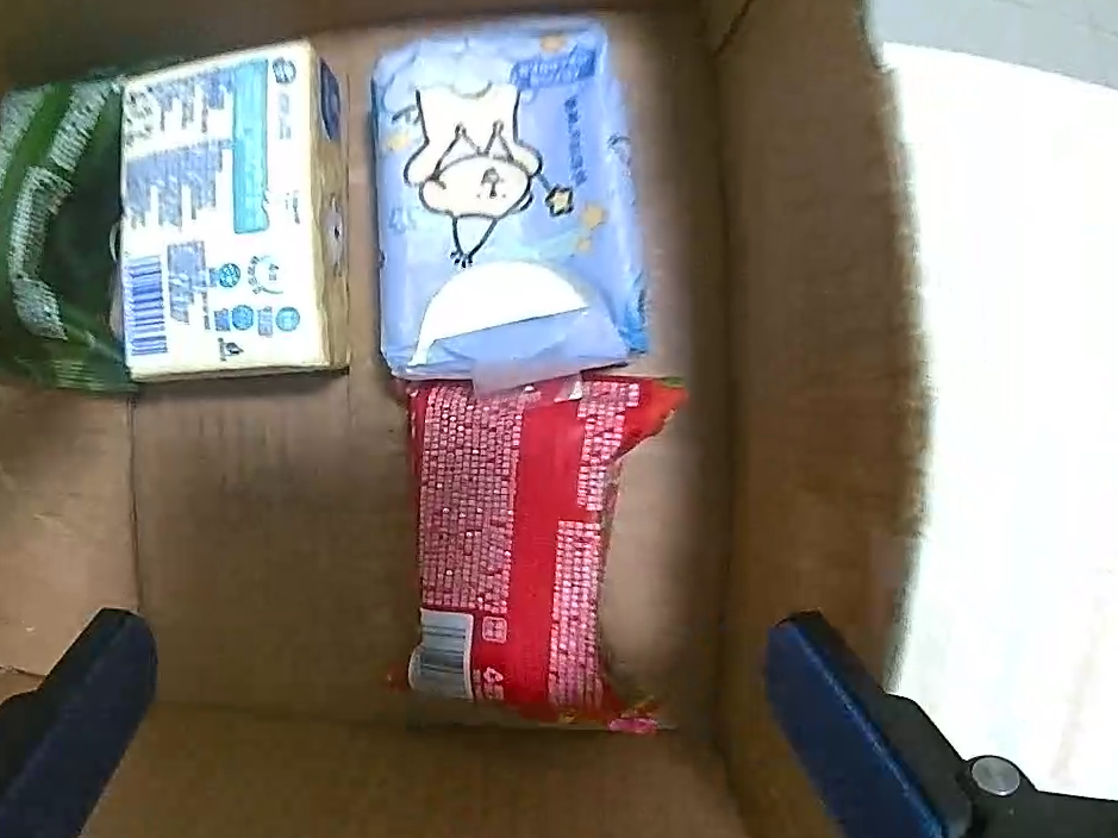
Can you tell how far the blue tissue pack @ (512, 271) is from the camera? Answer: 19.5 cm.
Does a 10 cm opening suffice to grasp the blue tissue pack @ (512, 271) across its width? Reply YES or NO. Answer: YES
How much distance separates the camera from the red pack @ (512, 470)? Answer: Approximately 21.2 cm.
I'd like the distance from the camera to the cardboard box @ (300, 804). Answer: The depth is 18.5 cm.
